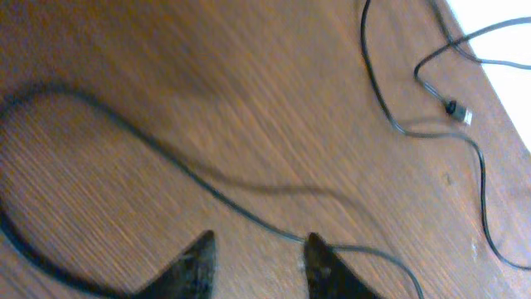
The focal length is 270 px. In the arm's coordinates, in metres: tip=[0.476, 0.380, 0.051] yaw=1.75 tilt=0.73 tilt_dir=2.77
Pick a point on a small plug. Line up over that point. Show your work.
Small plug: pixel (458, 111)
Spot straight below the gripper: (219, 225)
Error right in the image ~ 0.227 m
Error up in the image ~ 0.094 m
Image right, in the arm's axes = (cos(yaw), sin(yaw)) = (cos(1.75), sin(1.75)) = (-0.178, 0.984)
Image up, in the arm's axes = (-sin(yaw), cos(yaw)) = (-0.984, -0.178)
Move = error right * image right + error up * image up = 0.227 * (-0.178, 0.984) + 0.094 * (-0.984, -0.178) = (-0.133, 0.207) m
New position = tip + move = (0.476, 0.380) + (-0.133, 0.207) = (0.343, 0.587) m
Length of the move = sqrt((-0.133)**2 + 0.207**2) = 0.246 m
Already lined up (within 0.02 m)? 0.246 >= 0.02, so no
